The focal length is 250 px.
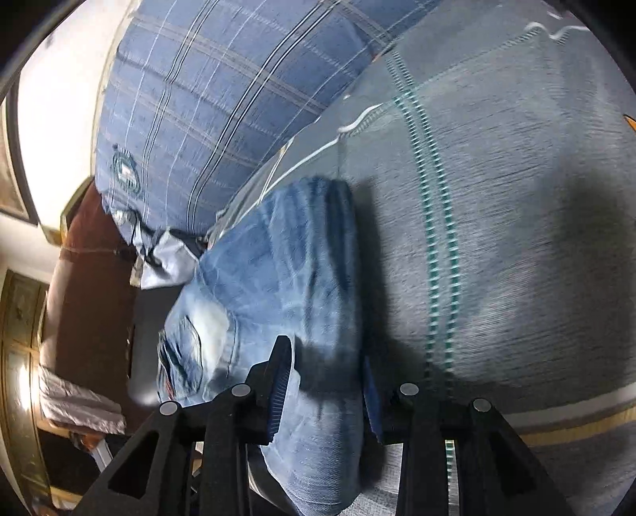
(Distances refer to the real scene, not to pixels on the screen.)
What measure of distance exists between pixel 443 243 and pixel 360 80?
21.6 cm

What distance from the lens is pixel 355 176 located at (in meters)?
0.159

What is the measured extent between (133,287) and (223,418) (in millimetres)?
825

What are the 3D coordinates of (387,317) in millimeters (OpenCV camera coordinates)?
(34, 18, 120)

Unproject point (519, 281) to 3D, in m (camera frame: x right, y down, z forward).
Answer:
(0.078, 0.000, 0.072)

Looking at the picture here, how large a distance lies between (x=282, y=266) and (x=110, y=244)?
873 millimetres

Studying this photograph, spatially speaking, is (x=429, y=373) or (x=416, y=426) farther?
(x=429, y=373)

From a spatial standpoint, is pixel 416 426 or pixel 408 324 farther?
pixel 408 324

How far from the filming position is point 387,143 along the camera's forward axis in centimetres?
14.1

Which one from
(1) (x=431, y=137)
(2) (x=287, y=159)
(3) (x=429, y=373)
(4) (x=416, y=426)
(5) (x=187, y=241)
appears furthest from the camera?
(5) (x=187, y=241)

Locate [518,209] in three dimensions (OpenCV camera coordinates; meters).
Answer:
(0.083, -0.030, 0.074)

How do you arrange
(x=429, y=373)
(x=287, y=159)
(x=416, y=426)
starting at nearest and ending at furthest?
(x=416, y=426) → (x=429, y=373) → (x=287, y=159)

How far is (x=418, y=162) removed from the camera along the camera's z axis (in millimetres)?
122

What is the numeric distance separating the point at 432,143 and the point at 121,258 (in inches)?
35.26

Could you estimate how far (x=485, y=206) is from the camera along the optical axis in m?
0.087

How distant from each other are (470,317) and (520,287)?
0.025 metres

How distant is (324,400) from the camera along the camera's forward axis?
102mm

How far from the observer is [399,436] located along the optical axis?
0.215 ft

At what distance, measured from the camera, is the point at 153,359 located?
1.603ft

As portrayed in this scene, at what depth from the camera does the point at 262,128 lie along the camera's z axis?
329 millimetres

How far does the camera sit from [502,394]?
0.222 feet

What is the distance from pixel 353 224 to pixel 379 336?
0.062 m

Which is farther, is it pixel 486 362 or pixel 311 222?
pixel 311 222
